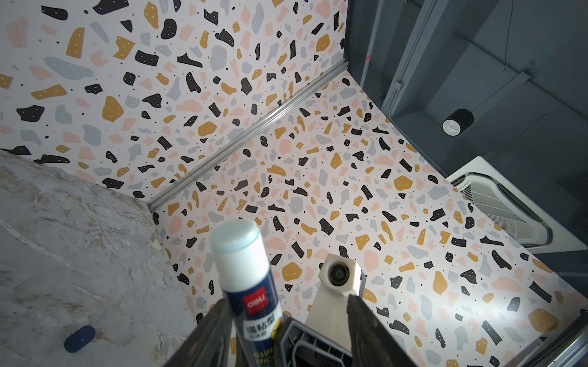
How far does the dark blue cap at 80,338 sit from the glue stick at 245,279? (in meters) Tell me briefly.
About 0.416 metres apart.
How much is the distance from point 418,162 to point 407,227? (in meters) Tell me briefly.
Somewhere around 0.236 metres.
What distance is point 271,52 from the camera at? (in meters) Tell me briefly.
Roughly 0.637 metres from the viewpoint.
How much distance lies between point 334,306 and point 127,311, point to point? (in meters) Tell me briefly.
Best guess: 0.471 metres.
So how far away from us is the glue stick at 245,279 in this picture? (in meters) Tell me briefly.
Around 0.094 metres.
Work out how far the dark blue cap at 80,338 is from the camera's viewpoint. (in meters) Tell me briefly.
It's 0.317 metres away.
I want to know how far point 131,157 is from the camera. (in meters) Tell me briefly.
Point 131,157 sits about 0.606 metres away.
how far away is point 334,306 from the camera in this shot
(in meters) Tell me briefly.
It's roughly 0.193 metres from the lens.
